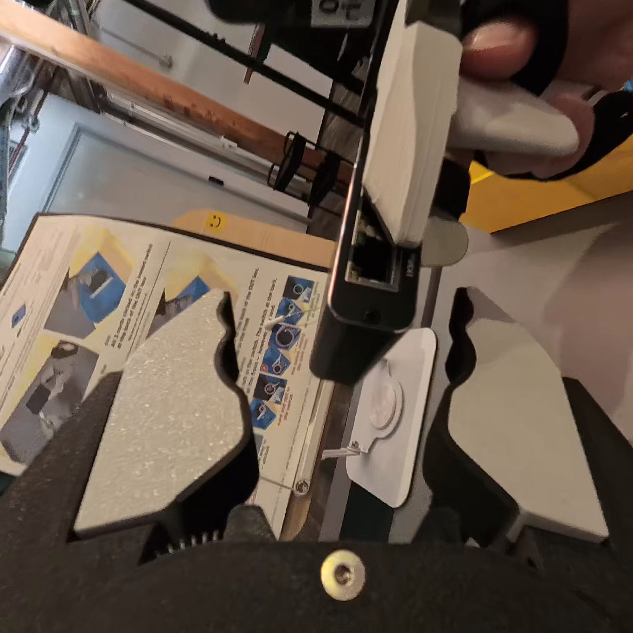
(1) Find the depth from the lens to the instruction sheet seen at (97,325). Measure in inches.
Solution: 16.8 in
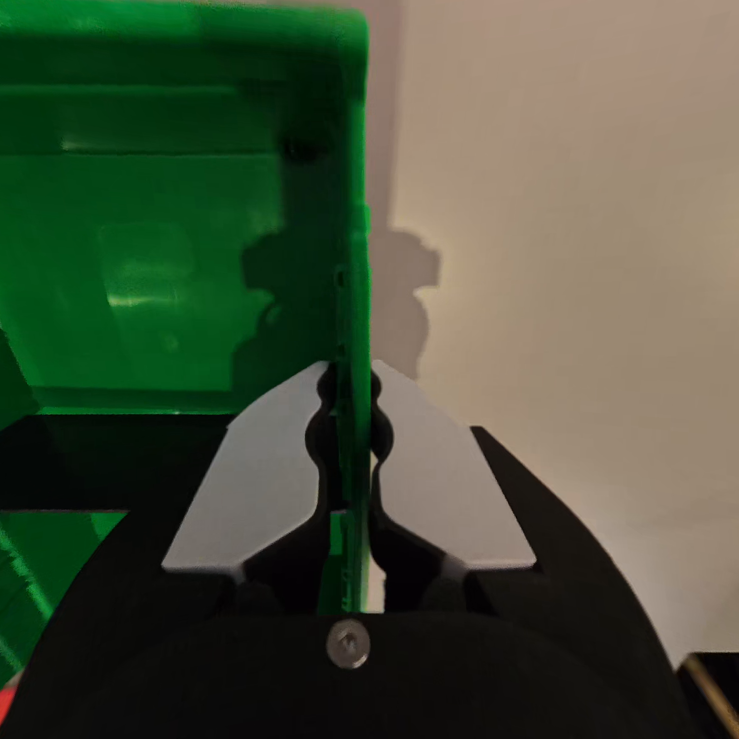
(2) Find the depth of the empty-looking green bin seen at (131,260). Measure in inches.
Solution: 6.9 in
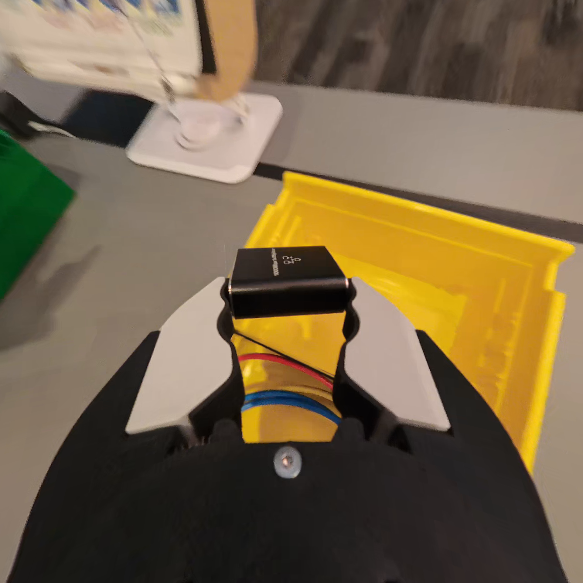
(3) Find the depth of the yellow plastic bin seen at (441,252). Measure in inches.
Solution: 8.4 in
